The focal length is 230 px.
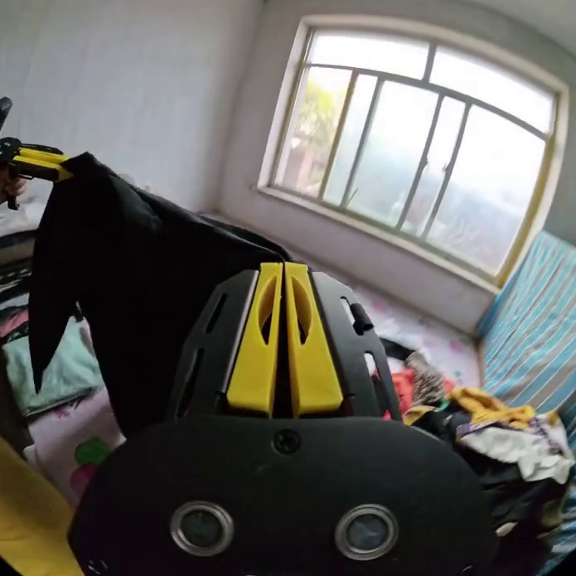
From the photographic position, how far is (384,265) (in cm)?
211.6

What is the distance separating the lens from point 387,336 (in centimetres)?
156.8

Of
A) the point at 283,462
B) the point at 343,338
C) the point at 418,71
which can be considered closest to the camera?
the point at 283,462

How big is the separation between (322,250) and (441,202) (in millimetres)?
1337

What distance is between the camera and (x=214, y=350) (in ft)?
0.241

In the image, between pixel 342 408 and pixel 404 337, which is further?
pixel 404 337

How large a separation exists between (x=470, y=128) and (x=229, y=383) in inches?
109.99

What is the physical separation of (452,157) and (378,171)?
2.658 ft

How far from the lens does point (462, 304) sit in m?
1.831

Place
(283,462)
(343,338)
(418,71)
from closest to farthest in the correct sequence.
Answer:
(283,462) < (343,338) < (418,71)

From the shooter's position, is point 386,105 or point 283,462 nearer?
point 283,462

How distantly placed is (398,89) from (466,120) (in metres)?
0.789

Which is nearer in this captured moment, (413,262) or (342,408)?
(342,408)

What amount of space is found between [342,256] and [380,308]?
2.241ft

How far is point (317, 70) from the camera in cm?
203.1

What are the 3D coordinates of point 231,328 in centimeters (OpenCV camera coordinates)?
(-2.0, 1.4, 8.1)

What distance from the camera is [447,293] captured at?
1.885m

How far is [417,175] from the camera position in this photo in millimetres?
1980

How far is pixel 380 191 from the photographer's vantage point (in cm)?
223.1

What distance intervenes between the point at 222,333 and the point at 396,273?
88.89 inches

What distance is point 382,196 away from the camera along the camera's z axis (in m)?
2.237

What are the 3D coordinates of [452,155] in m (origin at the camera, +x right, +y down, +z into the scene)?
(1.641, -1.250, 1.723)

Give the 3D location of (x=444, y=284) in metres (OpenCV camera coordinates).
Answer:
(1.436, 0.001, 1.872)
